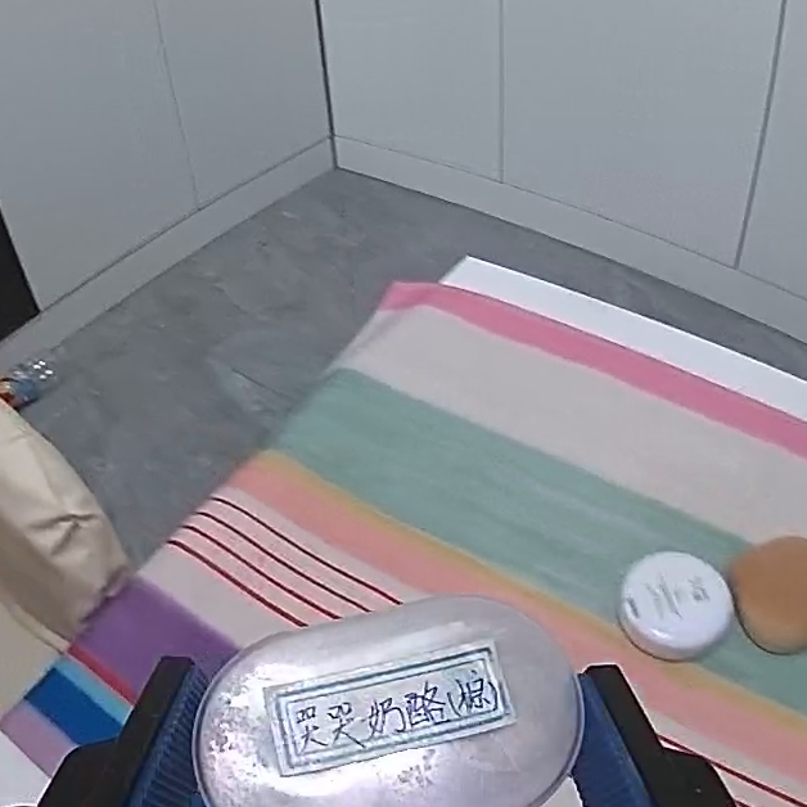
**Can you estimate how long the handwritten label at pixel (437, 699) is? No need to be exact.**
34 millimeters.

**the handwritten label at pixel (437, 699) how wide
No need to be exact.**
12 millimeters.

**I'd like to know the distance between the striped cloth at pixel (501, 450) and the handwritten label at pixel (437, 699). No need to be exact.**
358 millimeters.

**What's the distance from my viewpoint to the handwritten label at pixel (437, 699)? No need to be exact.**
110 millimeters.

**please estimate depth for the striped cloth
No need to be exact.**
459 millimeters.

